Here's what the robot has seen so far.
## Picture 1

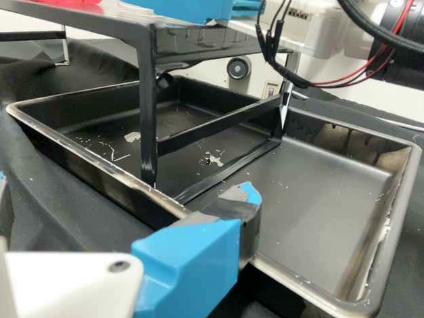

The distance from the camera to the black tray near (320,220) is 11 in.
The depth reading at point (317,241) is 10 in.
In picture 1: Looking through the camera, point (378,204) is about 12 in away.
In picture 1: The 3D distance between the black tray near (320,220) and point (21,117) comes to 12 in.
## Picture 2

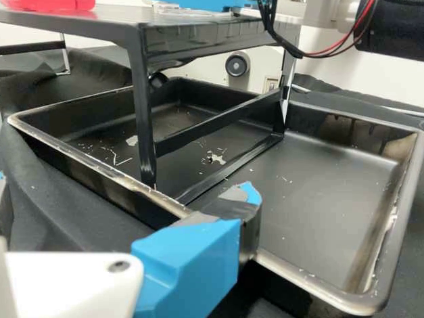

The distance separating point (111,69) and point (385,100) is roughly 21 in.
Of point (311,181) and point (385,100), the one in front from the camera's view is point (311,181).
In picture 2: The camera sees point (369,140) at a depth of 14 in.
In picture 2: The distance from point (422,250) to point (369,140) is 6 in.
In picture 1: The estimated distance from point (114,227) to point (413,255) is 9 in.
